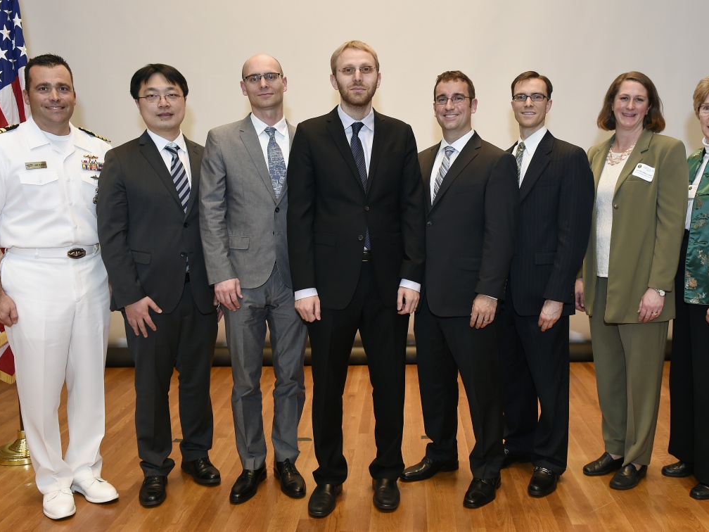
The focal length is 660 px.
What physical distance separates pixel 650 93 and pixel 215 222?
2.00 meters

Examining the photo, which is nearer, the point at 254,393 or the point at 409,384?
the point at 254,393

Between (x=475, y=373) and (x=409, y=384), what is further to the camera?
(x=409, y=384)

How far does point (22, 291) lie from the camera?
285 cm

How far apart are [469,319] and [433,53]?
3.21m

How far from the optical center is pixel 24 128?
293cm

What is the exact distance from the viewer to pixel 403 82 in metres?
5.39

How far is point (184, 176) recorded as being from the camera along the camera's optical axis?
303cm

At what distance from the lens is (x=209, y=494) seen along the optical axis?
305 centimetres

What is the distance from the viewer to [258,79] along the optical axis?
2.88m

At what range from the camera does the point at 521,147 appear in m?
3.02

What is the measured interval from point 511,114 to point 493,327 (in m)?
3.03

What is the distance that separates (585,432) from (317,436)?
180 cm

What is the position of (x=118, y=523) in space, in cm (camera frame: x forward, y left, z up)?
(281, 99, -108)

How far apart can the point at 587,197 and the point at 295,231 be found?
1274 mm

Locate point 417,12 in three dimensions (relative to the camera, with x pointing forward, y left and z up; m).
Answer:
(5.29, -0.51, 2.04)

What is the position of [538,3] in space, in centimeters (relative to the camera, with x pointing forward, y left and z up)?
(518, -146, 208)

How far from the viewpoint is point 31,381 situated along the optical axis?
9.58 ft

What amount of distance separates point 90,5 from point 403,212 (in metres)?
3.95

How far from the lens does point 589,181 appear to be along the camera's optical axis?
9.36 feet
